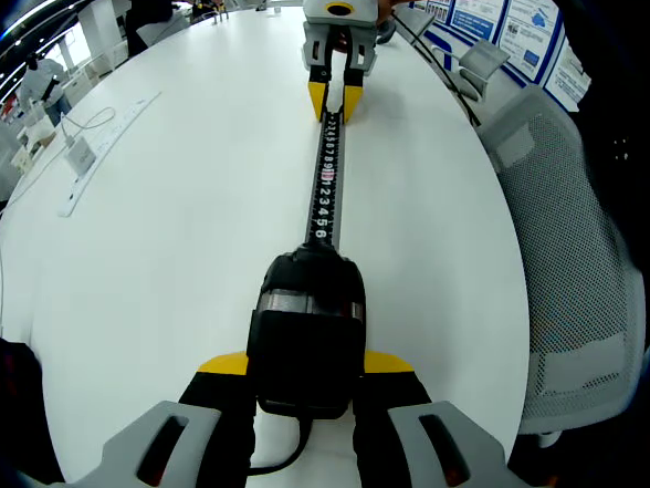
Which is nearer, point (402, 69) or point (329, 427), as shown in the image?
point (329, 427)

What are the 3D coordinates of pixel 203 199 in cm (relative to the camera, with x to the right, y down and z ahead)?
(-11.4, -4.2, 19.8)

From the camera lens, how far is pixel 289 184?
21.3 centimetres

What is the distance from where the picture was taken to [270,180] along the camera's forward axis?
0.213m

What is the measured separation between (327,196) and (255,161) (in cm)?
8.7

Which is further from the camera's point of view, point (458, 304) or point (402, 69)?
point (402, 69)

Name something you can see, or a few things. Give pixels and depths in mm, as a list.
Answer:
- tape (305, 329): 78 mm

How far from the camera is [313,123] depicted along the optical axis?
0.259 metres

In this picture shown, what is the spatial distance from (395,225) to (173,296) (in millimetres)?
200

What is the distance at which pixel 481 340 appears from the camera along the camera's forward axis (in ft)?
0.536

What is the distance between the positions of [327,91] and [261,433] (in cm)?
33.9

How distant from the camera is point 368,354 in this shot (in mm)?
97

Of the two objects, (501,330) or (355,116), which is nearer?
(501,330)

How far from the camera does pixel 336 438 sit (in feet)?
0.406

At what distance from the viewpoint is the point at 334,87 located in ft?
1.019

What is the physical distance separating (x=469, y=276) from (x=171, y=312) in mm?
261

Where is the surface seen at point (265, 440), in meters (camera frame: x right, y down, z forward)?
(-0.039, 0.139, 0.117)

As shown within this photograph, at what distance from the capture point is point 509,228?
0.222 meters
